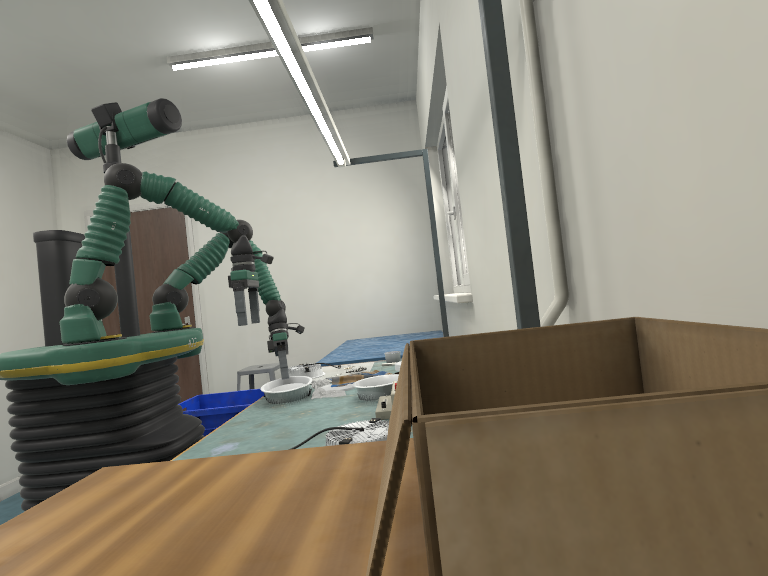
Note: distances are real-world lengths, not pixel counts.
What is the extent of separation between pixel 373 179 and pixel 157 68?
161.2cm

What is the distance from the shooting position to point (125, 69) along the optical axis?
2.626m

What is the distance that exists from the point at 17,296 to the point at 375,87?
3.039 meters

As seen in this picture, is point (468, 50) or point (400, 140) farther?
point (400, 140)

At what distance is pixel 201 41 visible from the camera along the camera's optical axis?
96.14 inches

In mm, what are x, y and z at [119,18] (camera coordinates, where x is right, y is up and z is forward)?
(-1332, 1358, 2188)

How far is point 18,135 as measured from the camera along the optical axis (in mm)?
3322

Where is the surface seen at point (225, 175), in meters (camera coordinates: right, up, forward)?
(-1.296, 0.920, 3.551)

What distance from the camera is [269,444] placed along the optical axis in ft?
3.128

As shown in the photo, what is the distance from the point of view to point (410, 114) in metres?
3.476

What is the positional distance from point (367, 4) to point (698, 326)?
2558 millimetres

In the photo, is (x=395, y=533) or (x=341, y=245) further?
(x=341, y=245)

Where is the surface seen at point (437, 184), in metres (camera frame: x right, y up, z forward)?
(0.385, 0.745, 3.125)

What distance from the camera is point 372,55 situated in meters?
2.774

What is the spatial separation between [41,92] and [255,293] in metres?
2.626

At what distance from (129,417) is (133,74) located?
8.011 feet

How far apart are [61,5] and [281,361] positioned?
2.063 metres

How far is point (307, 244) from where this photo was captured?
11.493 ft

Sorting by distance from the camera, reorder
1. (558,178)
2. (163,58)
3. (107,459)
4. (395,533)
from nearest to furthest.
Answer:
(395,533) → (558,178) → (107,459) → (163,58)

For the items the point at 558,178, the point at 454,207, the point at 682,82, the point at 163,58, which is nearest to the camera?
the point at 682,82

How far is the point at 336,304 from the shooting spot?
348.2 cm

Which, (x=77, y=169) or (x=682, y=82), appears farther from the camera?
(x=77, y=169)

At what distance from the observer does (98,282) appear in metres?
1.056
